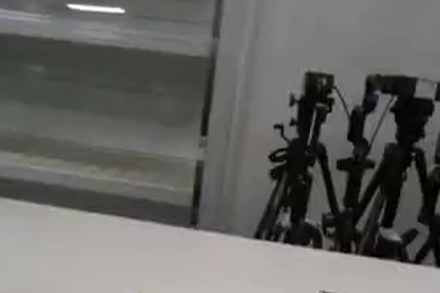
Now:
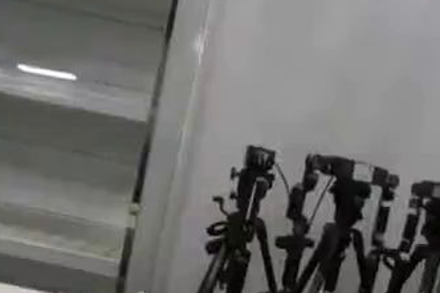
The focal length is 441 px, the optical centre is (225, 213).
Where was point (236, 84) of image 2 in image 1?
[291, 5]
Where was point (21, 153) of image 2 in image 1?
[91, 95]
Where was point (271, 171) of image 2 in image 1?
[330, 95]
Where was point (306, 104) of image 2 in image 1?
[366, 19]
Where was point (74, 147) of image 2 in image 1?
[139, 86]
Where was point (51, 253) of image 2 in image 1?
[130, 187]
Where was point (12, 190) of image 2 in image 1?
[87, 131]
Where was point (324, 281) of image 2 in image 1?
[385, 201]
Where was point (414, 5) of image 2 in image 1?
out of view
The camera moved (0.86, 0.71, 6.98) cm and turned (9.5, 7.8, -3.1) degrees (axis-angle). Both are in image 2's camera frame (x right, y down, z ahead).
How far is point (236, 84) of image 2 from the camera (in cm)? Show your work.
Same point in image 1: (291, 5)
Lens distortion: small
With the camera's turn undone = (291, 5) rotated by (-9.5, -7.8, 3.1) degrees = (237, 92)
Disparity in y = 92 - 84 = 8 px, too small to triangulate
Depth by eye ≈ 152.3 cm
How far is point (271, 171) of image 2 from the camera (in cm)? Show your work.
Same point in image 1: (330, 95)
Lens distortion: small
With the camera's turn undone = (330, 95) rotated by (-9.5, -7.8, 3.1) degrees = (270, 176)
Disparity in y = 176 - 171 = 5 px, too small to triangulate
Depth by eye ≈ 102.9 cm
